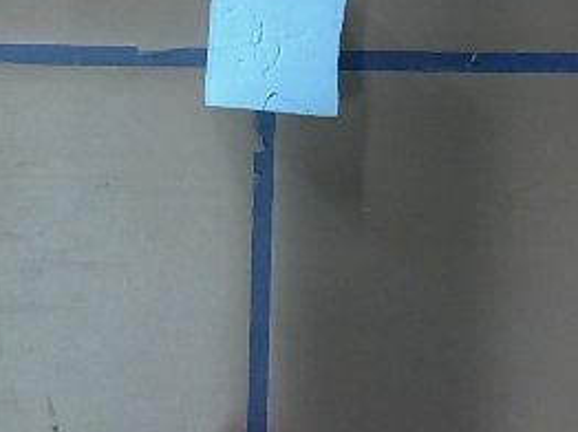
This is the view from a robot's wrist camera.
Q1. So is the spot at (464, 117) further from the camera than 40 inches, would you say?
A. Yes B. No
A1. B.

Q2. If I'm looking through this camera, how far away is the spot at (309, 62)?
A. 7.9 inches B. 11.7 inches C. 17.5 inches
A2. C.

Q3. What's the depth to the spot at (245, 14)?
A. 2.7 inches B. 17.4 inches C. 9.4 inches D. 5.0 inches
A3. B.

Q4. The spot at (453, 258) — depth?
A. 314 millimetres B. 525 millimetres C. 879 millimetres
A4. B.

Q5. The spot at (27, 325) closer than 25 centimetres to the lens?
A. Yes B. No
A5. B.

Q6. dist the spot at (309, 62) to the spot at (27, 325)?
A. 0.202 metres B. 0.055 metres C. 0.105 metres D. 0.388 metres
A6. A.

